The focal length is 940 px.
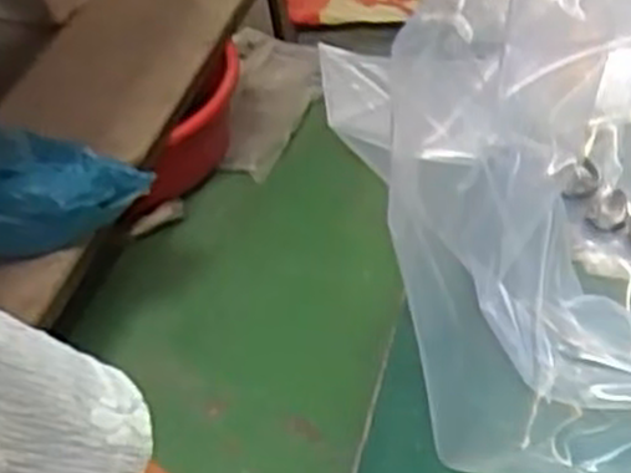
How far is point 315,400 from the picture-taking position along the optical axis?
4.506 ft

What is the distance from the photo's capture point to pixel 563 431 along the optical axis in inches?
17.43

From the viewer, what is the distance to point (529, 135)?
428mm

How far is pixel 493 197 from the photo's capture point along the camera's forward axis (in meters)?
0.458

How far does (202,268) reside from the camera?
62.26 inches

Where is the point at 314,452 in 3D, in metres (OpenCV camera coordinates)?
(0.001, 0.297, 1.321)

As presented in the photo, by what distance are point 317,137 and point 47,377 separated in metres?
1.418

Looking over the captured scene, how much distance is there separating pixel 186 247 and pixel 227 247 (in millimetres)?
61

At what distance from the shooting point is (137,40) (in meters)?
1.680

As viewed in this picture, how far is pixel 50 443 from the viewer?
1.063 ft

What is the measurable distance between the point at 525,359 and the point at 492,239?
6.1 cm

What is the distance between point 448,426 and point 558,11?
0.199 metres

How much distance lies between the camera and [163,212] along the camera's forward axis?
5.383 feet

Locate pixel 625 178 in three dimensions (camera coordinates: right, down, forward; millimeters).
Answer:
(191, -38, 569)

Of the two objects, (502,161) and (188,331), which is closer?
(502,161)

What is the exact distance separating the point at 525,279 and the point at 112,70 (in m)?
1.285

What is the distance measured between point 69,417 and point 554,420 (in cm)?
22.3

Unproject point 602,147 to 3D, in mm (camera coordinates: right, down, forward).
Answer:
(180, -58, 580)

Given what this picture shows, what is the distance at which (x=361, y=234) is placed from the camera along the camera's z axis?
1.580 m
